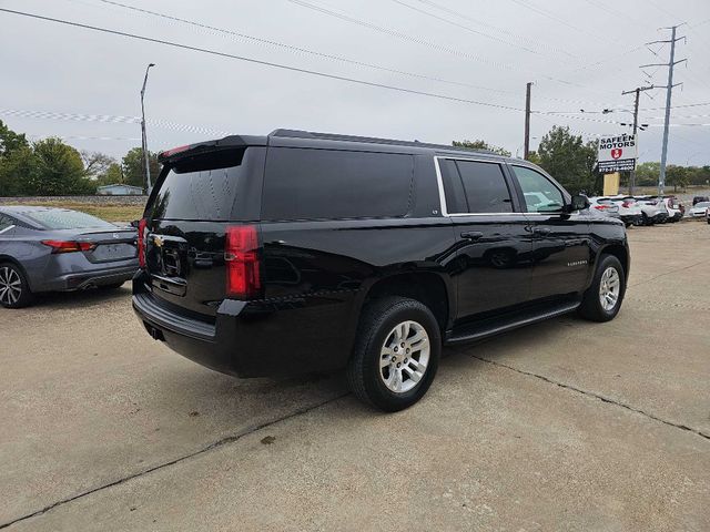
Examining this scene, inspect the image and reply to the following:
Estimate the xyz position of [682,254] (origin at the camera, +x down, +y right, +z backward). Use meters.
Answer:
(-0.29, 8.07, -12.34)

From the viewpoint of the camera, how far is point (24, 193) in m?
66.1

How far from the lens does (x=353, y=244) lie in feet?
10.1

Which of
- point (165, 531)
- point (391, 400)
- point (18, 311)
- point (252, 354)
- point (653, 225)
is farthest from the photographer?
point (653, 225)

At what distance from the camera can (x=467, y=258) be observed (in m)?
3.78

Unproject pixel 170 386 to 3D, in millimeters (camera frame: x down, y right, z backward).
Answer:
(953, -1463, -3973)

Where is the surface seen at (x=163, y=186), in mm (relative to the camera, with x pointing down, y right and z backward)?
(-593, -1432, -3752)

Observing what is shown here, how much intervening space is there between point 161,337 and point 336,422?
1.34 m

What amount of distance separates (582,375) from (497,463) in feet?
5.37

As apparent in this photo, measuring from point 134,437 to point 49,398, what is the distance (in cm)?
108

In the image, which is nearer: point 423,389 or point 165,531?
point 165,531

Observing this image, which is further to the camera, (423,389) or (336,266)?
(423,389)

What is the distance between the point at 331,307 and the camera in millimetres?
3006

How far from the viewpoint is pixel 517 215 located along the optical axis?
171 inches

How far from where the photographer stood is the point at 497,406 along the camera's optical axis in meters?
3.50

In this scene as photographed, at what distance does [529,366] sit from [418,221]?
5.65ft

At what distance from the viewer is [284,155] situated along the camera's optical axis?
9.77 ft

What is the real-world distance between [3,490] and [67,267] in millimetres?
4198

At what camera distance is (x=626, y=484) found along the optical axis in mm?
2574

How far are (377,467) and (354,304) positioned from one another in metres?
0.95

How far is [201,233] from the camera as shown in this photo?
9.78 ft

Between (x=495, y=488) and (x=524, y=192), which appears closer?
(x=495, y=488)

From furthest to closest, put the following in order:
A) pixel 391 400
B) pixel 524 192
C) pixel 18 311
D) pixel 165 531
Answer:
1. pixel 18 311
2. pixel 524 192
3. pixel 391 400
4. pixel 165 531
